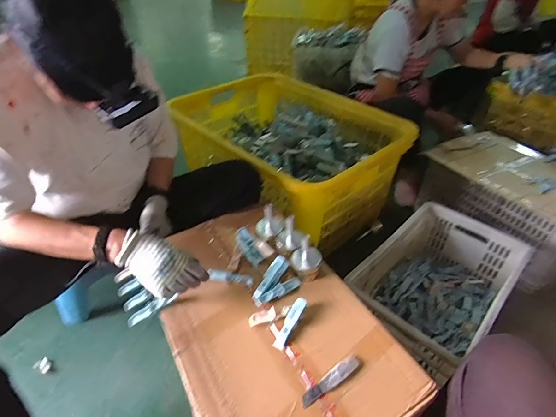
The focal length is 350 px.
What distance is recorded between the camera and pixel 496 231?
0.98 meters

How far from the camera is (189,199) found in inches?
38.05

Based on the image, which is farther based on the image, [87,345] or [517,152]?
[517,152]

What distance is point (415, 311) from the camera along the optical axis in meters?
0.97

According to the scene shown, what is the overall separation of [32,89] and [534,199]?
129.5cm

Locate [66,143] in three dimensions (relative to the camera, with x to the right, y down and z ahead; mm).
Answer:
(-446, -137, 732)

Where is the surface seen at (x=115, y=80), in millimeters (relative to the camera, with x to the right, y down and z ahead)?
(-271, -214, 578)

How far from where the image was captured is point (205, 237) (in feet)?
2.73

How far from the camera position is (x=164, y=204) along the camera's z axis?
3.001ft

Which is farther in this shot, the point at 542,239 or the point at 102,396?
the point at 542,239

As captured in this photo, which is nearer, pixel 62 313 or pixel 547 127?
pixel 62 313

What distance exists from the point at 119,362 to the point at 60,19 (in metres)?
0.84

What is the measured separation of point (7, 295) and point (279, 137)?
87.6 cm

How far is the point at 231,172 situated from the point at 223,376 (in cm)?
51.5

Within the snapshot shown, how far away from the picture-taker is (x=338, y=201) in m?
1.02

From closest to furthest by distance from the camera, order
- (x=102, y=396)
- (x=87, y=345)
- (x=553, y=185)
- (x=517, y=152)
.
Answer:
1. (x=102, y=396)
2. (x=87, y=345)
3. (x=553, y=185)
4. (x=517, y=152)

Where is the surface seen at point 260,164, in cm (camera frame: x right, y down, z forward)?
(-5.0, -12.8, 100.6)

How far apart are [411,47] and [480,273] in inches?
37.94

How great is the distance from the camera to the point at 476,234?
102.9 centimetres

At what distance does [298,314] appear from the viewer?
2.208ft

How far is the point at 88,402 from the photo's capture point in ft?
2.86

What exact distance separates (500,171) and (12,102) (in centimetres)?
133.5

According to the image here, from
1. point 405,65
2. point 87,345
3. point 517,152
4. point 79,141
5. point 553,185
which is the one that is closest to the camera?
point 79,141
